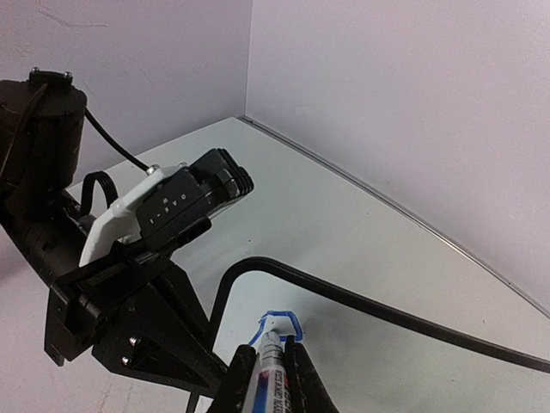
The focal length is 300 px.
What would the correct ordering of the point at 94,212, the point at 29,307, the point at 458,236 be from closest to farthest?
the point at 29,307
the point at 94,212
the point at 458,236

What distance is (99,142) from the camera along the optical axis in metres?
0.472

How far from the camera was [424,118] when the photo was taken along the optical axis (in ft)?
1.349

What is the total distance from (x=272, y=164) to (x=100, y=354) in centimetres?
44.9

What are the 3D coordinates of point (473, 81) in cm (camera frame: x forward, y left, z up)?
(32.4, -29.1, 17.9)

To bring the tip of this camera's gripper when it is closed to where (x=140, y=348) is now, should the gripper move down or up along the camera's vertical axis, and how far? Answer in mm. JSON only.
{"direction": "down", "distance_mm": 26}

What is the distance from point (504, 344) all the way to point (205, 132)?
0.669m

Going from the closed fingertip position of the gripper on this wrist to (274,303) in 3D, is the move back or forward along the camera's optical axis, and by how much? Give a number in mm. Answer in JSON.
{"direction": "forward", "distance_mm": 40}

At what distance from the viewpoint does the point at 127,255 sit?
0.150 meters

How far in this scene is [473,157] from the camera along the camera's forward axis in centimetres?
37.8

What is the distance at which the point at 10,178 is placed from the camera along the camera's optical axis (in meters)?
0.120

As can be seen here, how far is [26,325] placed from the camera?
259 millimetres

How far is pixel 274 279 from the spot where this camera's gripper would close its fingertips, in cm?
4.2

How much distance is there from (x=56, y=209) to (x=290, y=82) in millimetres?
530

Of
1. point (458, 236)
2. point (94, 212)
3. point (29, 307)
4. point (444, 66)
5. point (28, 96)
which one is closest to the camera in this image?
point (28, 96)

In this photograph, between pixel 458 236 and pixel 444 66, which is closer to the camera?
pixel 444 66

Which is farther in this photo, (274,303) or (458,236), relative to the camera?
(458,236)

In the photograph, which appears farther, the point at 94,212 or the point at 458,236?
the point at 458,236

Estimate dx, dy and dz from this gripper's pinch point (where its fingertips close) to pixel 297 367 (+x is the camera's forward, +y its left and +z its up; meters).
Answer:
(-0.017, -0.006, 0.005)

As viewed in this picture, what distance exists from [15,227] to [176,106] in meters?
0.477

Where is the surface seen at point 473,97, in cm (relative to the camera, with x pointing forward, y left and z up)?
(33.6, -29.6, 15.9)

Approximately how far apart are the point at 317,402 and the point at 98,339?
13.0 centimetres

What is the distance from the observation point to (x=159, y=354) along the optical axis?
5.86 inches

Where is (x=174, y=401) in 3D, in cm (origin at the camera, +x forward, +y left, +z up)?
(23.9, 9.3, -19.0)

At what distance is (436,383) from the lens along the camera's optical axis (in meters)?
0.114

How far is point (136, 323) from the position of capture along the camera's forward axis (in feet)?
0.429

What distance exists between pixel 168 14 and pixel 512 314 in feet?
2.503
